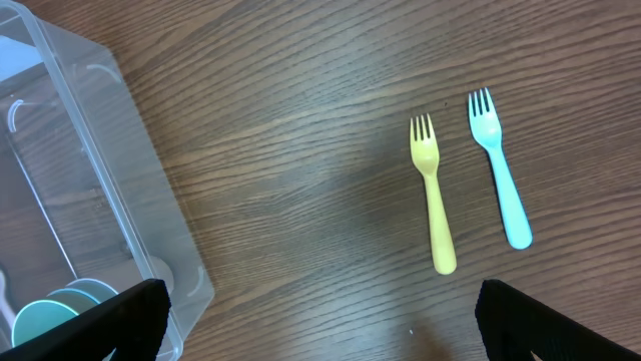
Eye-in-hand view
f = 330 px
Query: If you want to line up with the container at [92, 220], is it a left or a right move? Use a full sentence.
Result: With the gripper as reference, the container at [92, 220] sits to the left.
Query: left or right of the gripper, the pale blue fork at [484, 118]? Use a full sentence.
Result: The lateral correction needed for the pale blue fork at [484, 118] is to the right.
Query: Along the gripper's forward direction, how far do the fingertips have left to the pale blue fork at [484, 118]? (in m) No need to be exact. Use a full sentence.
Result: Along the gripper's pointing direction, the pale blue fork at [484, 118] lies ahead of the fingertips by 0.22 metres.
Query: Advance the TCP 0.5 metres along its approach direction: would it remain short of the yellow fork at [424, 146]? (Y/N)
Result: N
Query: Is the yellow fork at [424, 146] rightward of where the gripper currently is? (Y/N)
Result: Y
Query: Range to the container at [92, 220]? (in m) No need to be exact. Use a full sentence.
Result: Looking through the camera, the container at [92, 220] is about 0.37 metres away.
